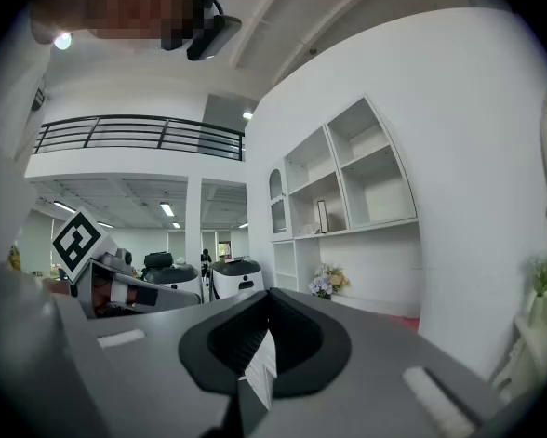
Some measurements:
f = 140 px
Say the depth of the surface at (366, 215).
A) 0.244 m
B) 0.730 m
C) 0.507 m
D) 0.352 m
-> B
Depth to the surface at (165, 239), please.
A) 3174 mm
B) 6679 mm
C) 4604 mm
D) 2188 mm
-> C
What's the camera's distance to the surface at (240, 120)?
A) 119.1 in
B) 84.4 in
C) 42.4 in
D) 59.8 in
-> A
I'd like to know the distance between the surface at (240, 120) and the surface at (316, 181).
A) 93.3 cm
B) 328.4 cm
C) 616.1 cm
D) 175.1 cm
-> B
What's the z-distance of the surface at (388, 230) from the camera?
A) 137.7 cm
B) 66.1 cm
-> B
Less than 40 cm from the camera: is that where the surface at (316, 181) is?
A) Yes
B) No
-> B
